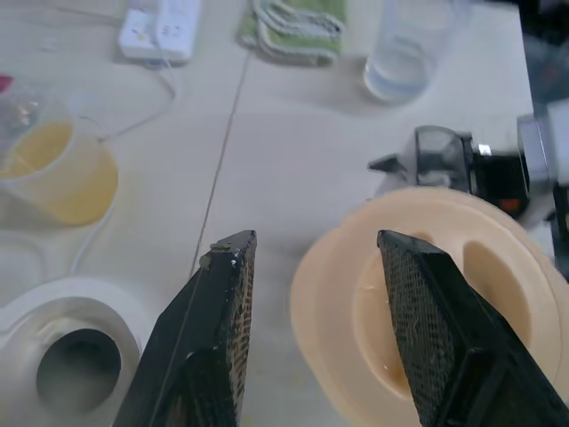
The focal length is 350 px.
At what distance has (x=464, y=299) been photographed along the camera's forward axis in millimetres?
65

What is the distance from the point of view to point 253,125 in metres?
0.423

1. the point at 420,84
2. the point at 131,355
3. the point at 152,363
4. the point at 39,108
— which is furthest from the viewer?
the point at 420,84

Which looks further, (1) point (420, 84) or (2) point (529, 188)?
(1) point (420, 84)

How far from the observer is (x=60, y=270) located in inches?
13.71

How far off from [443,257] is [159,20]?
0.491m

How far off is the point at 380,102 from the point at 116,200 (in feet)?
1.101

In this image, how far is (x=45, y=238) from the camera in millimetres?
357

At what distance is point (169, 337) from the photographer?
0.061 m

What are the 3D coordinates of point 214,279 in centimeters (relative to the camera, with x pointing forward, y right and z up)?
(7.1, -1.4, -1.3)

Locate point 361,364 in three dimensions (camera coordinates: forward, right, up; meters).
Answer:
(0.103, 0.024, -0.045)

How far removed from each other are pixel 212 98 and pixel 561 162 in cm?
36.2

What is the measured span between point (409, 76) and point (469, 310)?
0.455 m

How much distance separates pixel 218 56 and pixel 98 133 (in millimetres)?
181

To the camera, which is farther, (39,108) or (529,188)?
(39,108)

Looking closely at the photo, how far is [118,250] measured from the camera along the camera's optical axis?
1.178 feet

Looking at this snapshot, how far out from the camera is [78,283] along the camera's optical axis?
0.213m

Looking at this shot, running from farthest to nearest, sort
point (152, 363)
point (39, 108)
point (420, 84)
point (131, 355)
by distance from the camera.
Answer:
1. point (420, 84)
2. point (39, 108)
3. point (131, 355)
4. point (152, 363)

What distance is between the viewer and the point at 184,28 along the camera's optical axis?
0.446 m

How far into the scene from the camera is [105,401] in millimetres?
199

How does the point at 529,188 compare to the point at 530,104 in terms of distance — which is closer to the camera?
the point at 529,188

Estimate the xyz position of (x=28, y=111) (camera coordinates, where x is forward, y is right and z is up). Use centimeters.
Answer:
(34.1, -24.9, 10.0)

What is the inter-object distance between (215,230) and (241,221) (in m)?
0.029
